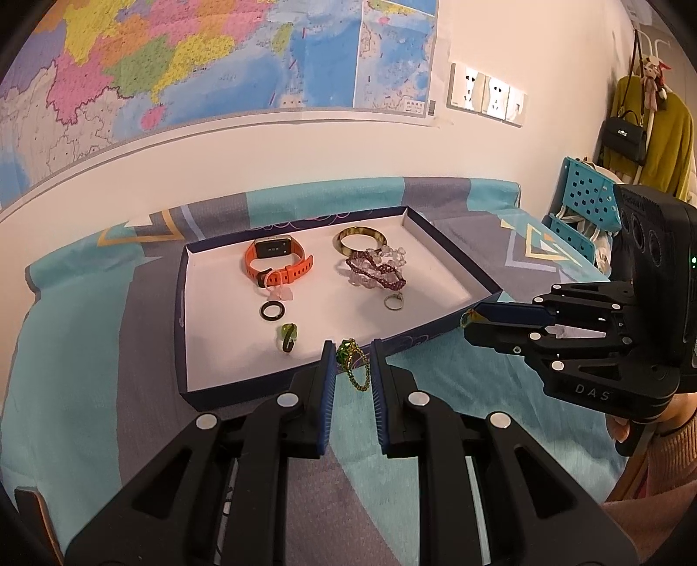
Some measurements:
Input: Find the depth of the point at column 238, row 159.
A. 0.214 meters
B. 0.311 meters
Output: B.
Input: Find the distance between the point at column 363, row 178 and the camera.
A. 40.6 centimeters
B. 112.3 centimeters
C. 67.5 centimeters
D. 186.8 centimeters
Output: A.
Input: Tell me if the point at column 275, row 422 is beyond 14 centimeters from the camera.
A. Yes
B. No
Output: B.
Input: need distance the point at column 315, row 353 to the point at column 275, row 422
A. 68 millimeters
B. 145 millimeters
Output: B.
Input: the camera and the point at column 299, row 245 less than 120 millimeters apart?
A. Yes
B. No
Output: B.
